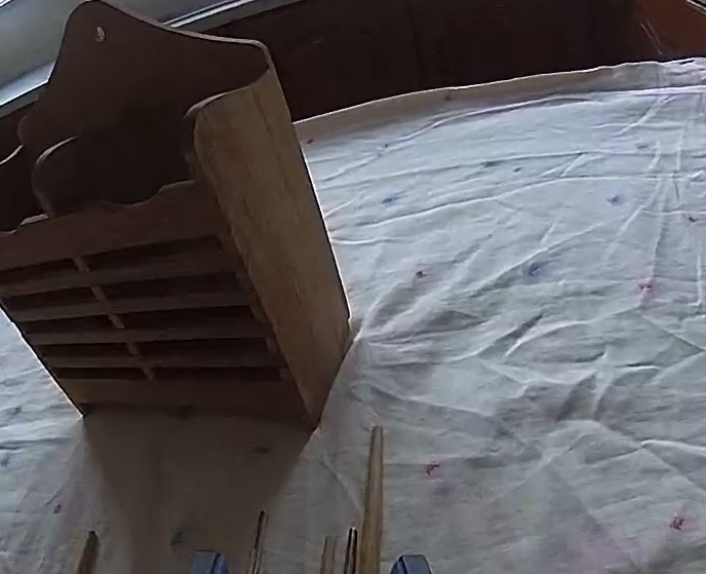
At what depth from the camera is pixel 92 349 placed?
0.271 m

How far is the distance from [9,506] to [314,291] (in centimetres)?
18.3

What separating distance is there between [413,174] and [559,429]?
0.238m

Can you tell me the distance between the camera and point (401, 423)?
0.811ft

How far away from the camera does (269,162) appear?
0.751 ft

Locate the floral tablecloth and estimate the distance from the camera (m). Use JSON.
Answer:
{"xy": [651, 371], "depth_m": 0.234}

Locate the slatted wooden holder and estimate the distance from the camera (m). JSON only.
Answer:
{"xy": [168, 278], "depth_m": 0.231}

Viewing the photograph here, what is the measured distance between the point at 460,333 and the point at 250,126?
130mm

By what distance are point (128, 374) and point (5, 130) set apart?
1.325 m

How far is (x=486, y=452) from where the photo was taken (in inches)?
8.85

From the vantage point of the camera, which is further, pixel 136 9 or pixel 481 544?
pixel 136 9

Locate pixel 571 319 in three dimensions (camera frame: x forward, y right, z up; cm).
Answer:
(27.0, 9.7, -1.2)

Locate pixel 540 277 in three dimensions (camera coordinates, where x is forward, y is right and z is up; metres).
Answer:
(0.299, 0.091, 0.007)

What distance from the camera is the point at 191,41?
0.234 m

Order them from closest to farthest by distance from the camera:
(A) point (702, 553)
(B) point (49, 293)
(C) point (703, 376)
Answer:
(A) point (702, 553) < (C) point (703, 376) < (B) point (49, 293)

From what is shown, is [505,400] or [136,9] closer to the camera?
[505,400]

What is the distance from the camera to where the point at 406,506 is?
215 mm

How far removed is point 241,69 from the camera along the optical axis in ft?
0.768

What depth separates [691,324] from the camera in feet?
0.816
